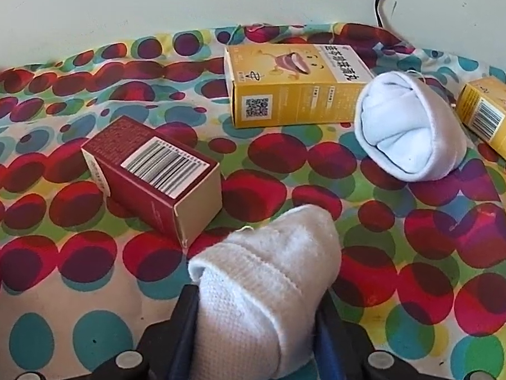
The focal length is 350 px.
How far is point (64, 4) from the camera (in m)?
0.218
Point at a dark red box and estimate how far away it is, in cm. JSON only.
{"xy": [153, 173], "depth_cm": 13.3}
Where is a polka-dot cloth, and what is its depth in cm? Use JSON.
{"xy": [91, 336], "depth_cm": 11.4}
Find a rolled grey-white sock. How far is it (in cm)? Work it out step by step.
Position in the image: (271, 263)
Edges: (223, 239), (300, 367)
Size in the image = sqrt((300 - 223)^2 + (367 - 239)^2) = 149 px
Actual size: about 4.9 cm
Depth = focal length * actual size / size in the image = 350 * 4.9 / 149 = 11.5 cm
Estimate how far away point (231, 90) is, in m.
0.179
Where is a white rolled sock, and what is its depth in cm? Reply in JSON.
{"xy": [406, 134], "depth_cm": 15.6}
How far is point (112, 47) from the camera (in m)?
0.250
